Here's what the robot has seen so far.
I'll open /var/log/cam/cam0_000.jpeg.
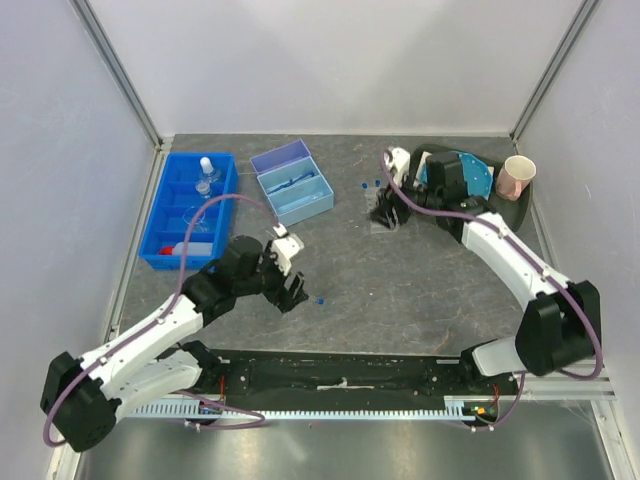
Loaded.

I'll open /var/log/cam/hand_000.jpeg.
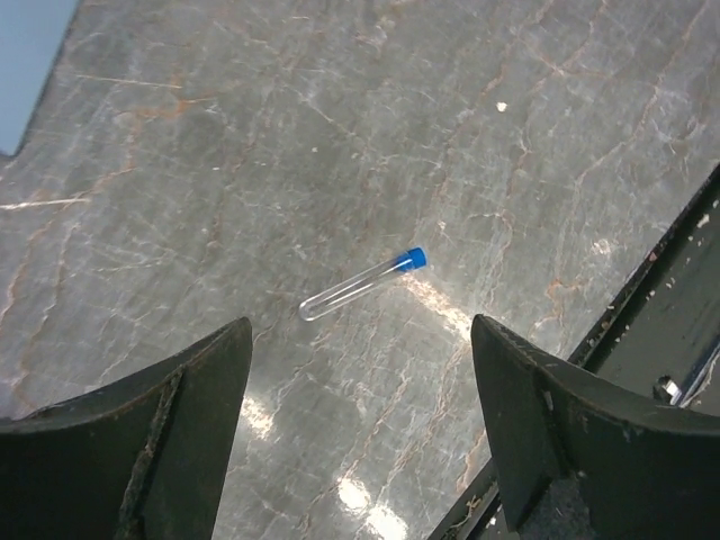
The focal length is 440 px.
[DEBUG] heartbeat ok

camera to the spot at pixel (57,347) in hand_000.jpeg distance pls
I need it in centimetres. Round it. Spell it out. twenty-five centimetres
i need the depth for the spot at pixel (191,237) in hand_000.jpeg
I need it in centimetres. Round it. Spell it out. twenty-seven centimetres
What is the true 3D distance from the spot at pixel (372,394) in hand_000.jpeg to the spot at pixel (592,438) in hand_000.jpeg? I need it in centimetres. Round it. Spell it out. twenty-one centimetres
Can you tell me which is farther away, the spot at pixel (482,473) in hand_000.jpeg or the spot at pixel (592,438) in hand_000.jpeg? the spot at pixel (482,473) in hand_000.jpeg
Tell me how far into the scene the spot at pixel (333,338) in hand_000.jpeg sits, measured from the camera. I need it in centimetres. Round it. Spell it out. twenty-seven centimetres
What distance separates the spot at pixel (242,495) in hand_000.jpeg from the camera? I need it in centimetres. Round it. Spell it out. twenty-five centimetres
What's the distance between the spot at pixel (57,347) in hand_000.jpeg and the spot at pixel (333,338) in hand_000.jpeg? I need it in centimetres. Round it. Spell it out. sixteen centimetres
